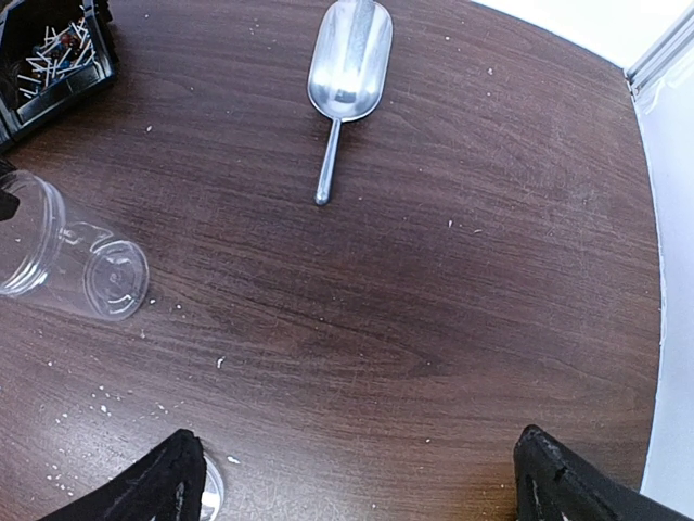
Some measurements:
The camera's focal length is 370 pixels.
the shiny metal scoop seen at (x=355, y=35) height off gripper centerline, wrist view - 14.5 cm up
the shiny metal scoop range from camera - 24.9 cm
